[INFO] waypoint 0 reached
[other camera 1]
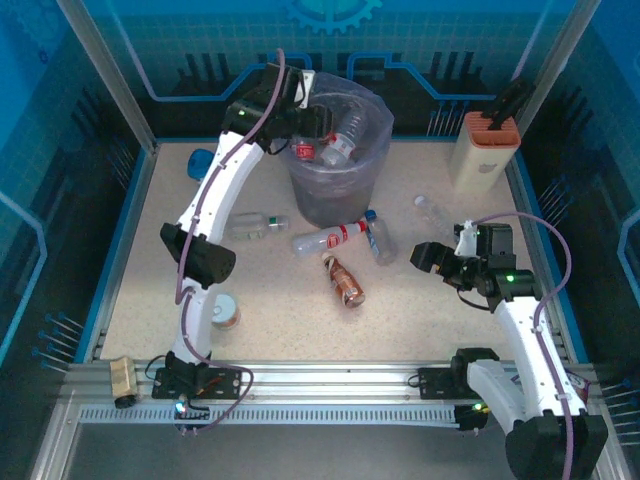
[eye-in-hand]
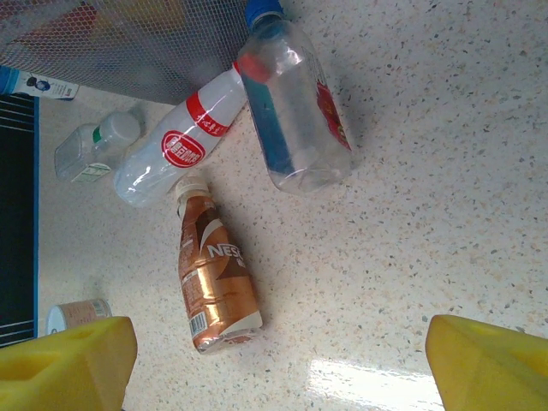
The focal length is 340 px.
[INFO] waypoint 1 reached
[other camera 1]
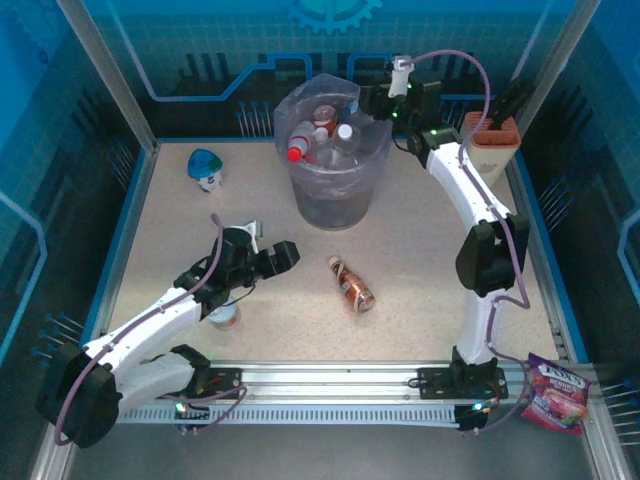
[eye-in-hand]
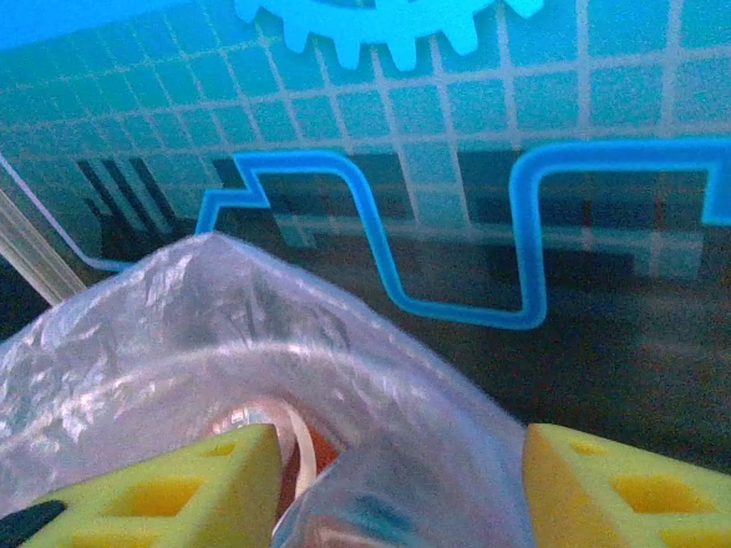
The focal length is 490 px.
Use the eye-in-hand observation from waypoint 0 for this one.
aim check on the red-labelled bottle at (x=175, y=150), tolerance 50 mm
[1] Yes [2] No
2
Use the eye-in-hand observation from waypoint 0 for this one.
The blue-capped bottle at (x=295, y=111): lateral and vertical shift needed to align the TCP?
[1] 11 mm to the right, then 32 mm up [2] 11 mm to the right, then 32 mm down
1
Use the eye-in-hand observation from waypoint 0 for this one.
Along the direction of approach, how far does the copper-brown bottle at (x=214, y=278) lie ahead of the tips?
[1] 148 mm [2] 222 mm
1
